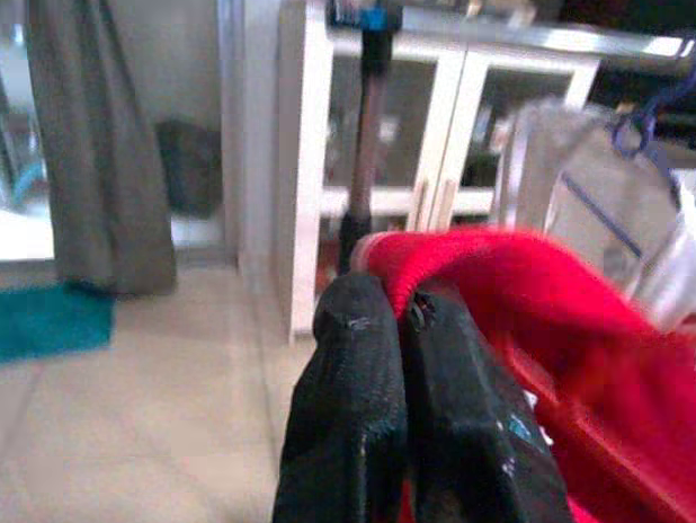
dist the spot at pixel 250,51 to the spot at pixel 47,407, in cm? About 97.1 cm, straight-line.
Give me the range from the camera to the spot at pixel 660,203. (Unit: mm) Its depth is about 438 mm.
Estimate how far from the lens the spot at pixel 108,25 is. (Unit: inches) Approximately 38.8 in.
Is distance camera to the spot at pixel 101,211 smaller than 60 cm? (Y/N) N.
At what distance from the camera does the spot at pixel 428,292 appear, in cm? The spot at pixel 428,292 sits about 7.9 cm away.
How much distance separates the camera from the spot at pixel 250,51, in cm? Approximately 119.5 cm.
